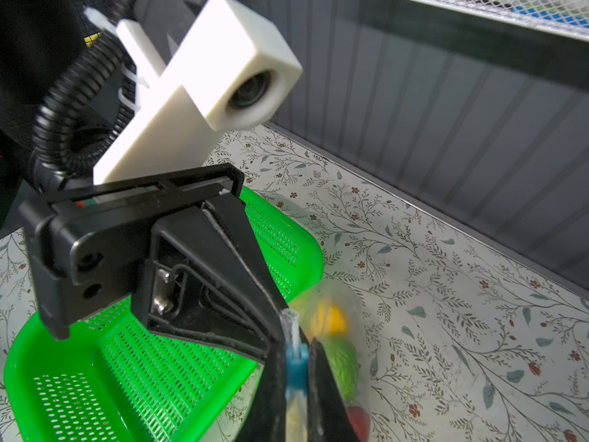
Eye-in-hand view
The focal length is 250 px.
far object the spot at column 582, row 417 vs the spot at column 245, row 332: the spot at column 582, row 417
the spot at column 486, row 290 depth: 17in
the spot at column 95, row 43 range from camera: 4in
the spot at column 68, row 50 range from camera: 5in
the spot at column 461, row 63 depth from viewpoint: 15in
the spot at column 24, row 38 z distance from camera: 4in
spatial distance the spot at column 461, row 63 to the spot at column 24, row 38: 20in
